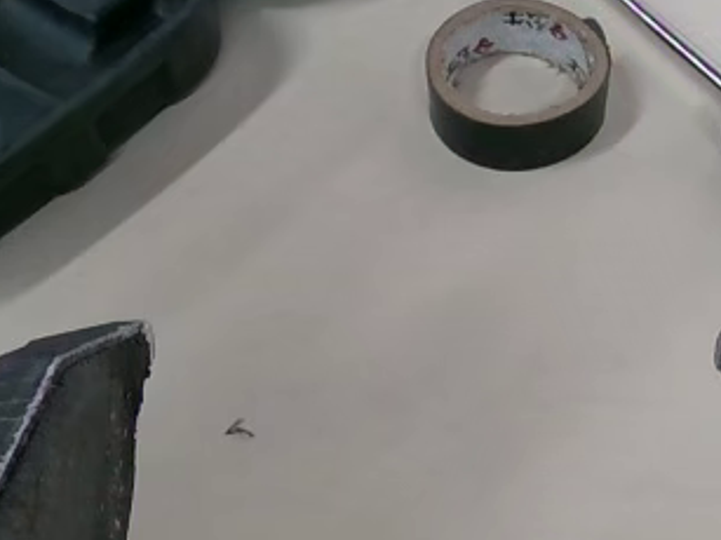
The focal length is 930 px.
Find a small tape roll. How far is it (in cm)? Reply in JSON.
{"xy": [524, 27], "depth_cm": 25.5}
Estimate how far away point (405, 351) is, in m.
0.21
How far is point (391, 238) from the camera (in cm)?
23.2
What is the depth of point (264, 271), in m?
0.23
